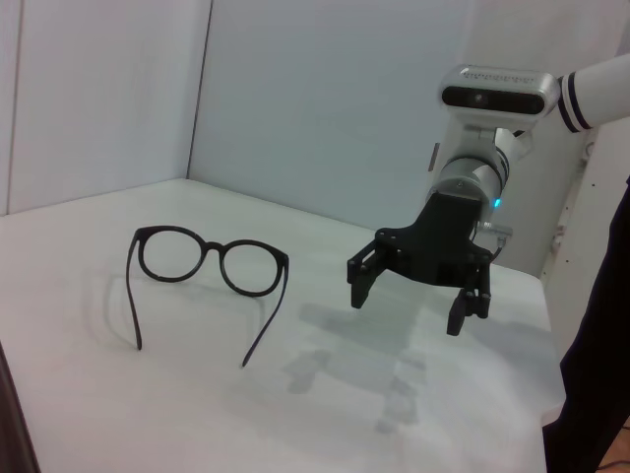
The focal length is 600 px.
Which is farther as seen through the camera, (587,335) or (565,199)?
(565,199)

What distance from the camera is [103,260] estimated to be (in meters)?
0.59

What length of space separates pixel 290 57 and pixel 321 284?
40.1 centimetres

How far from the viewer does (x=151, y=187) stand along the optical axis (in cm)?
88.3

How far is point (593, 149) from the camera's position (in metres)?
1.88

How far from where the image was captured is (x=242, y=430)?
37.7 cm

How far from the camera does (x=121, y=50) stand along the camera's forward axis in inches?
28.75

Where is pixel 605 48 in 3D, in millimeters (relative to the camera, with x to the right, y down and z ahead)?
(893, -574, 1822)

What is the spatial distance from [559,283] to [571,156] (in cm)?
41.1

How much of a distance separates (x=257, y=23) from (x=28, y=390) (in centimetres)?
67.3

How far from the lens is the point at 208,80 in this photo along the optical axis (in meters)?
0.94

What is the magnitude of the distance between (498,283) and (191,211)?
1.388 feet

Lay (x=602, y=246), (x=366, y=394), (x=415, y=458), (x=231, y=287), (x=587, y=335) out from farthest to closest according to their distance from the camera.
(x=602, y=246) > (x=587, y=335) > (x=231, y=287) > (x=366, y=394) > (x=415, y=458)

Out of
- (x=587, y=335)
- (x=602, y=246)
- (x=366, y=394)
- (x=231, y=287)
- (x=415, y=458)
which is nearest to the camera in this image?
(x=415, y=458)

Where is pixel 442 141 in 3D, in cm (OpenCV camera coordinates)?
(19.6, -14.4, 88.3)

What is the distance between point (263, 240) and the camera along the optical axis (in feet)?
2.50

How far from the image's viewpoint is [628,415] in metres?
1.18

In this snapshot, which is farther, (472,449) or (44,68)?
(44,68)

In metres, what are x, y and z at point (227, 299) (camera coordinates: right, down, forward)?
(-0.077, 0.056, 0.566)

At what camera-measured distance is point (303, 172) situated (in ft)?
3.08

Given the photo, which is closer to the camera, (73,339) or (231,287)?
(73,339)

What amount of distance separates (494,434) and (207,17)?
722 millimetres

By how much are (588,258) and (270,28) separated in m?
1.39
